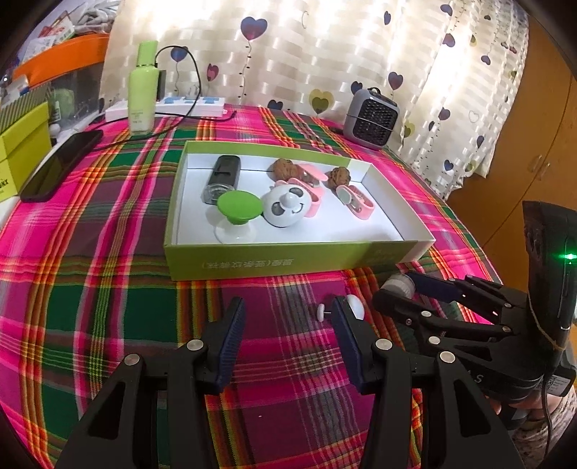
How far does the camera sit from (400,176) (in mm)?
394

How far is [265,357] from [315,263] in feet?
0.242

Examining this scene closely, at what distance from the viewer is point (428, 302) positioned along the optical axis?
18.4cm

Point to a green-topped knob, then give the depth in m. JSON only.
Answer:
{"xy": [238, 205], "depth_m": 0.153}

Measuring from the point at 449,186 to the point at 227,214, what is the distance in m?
1.046

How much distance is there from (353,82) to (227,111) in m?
0.369

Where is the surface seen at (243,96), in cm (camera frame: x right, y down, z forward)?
(-11.5, -37.9, 46.6)

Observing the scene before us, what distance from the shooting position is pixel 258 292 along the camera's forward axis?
0.148 metres

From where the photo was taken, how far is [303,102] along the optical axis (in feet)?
1.739

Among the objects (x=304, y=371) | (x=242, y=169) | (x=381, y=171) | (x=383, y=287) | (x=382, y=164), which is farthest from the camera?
(x=382, y=164)

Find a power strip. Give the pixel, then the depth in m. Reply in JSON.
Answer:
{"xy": [187, 103], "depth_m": 0.323}

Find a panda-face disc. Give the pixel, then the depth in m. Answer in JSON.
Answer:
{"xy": [286, 207], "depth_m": 0.186}

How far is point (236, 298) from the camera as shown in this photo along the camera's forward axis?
11.3 centimetres

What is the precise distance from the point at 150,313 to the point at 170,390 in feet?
0.266

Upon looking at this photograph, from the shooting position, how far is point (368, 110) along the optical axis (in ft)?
1.280

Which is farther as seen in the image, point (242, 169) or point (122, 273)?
point (242, 169)

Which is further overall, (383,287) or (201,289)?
(383,287)

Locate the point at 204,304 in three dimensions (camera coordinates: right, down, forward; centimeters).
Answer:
(-5.3, 3.8, 13.1)

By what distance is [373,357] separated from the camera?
0.232 ft

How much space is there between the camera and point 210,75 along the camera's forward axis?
0.399 metres

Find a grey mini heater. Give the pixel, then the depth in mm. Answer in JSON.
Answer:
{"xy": [371, 117], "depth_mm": 401}

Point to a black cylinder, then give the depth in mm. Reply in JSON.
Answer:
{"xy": [224, 177], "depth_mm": 187}

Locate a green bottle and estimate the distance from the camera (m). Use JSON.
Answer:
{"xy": [144, 86], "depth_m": 0.204}
